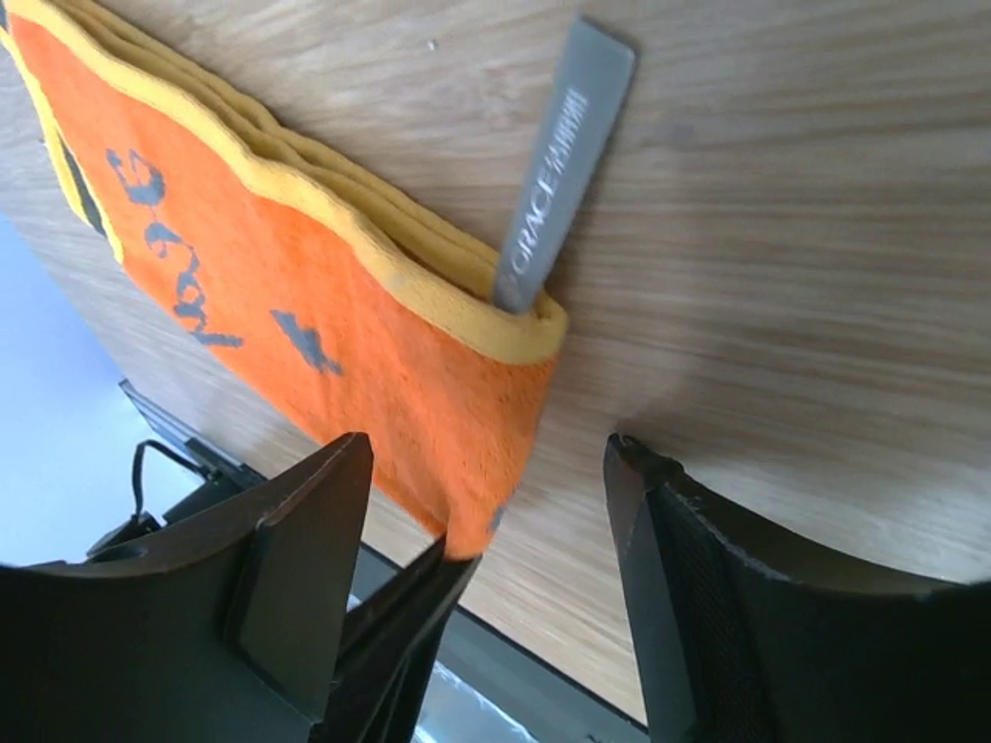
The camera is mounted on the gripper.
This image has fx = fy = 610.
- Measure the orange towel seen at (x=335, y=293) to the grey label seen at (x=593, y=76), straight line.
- About 10 cm.
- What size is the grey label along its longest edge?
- About 6 cm.
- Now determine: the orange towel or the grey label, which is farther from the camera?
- The orange towel.
